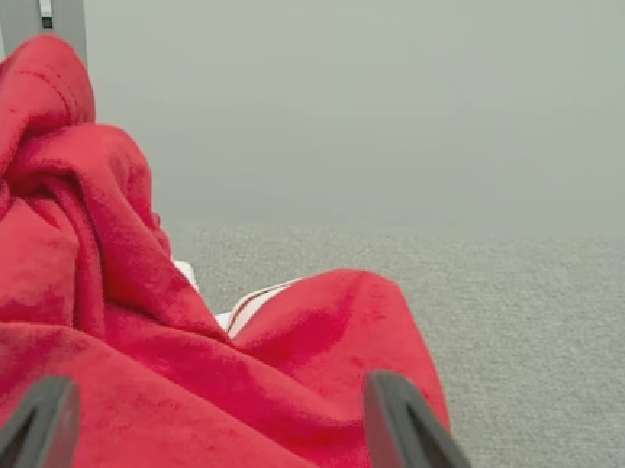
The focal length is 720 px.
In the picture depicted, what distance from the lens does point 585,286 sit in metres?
0.397

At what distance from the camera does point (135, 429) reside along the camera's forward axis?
161 millimetres

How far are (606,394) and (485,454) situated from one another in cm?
7.3

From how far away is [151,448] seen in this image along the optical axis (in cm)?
16.0

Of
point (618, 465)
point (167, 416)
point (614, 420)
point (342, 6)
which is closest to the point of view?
point (167, 416)

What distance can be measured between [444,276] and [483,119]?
1.292 feet

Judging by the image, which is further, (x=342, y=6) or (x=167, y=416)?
(x=342, y=6)

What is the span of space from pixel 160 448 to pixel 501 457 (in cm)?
14.7

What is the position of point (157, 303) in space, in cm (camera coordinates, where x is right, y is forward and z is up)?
(-4.6, 20.8, -2.1)

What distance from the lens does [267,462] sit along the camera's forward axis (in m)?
0.170

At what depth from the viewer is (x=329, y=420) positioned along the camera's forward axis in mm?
204

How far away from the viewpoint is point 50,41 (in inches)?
8.57

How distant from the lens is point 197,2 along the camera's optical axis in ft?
2.239

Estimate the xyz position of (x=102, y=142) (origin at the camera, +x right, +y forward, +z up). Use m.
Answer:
(-0.062, 0.211, 0.027)

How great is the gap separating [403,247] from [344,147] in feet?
1.118

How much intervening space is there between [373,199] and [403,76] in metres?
0.125

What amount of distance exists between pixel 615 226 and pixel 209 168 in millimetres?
428

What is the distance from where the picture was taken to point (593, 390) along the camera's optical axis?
1.011 feet

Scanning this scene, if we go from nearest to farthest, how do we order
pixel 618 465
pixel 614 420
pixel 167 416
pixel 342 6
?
1. pixel 167 416
2. pixel 618 465
3. pixel 614 420
4. pixel 342 6

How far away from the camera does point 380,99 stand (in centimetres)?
73.5

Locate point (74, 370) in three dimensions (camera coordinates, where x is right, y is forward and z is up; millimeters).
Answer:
(-57, 163, -32)

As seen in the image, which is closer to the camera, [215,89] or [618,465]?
[618,465]
